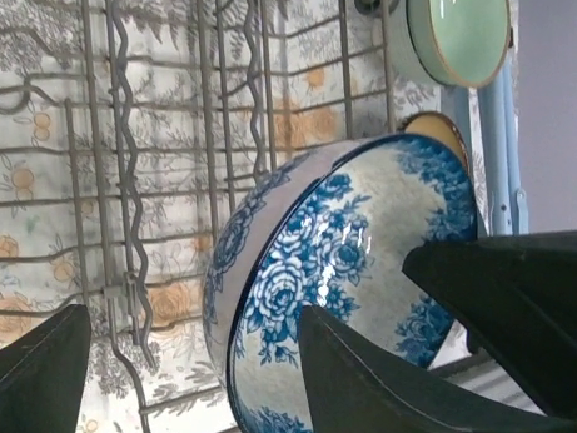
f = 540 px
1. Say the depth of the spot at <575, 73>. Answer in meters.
0.718
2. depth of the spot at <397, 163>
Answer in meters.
0.196
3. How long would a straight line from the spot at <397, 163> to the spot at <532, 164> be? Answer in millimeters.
628
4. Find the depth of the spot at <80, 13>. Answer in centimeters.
31.8
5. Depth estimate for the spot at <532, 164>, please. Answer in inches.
29.9
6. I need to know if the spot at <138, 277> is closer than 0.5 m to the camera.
Yes
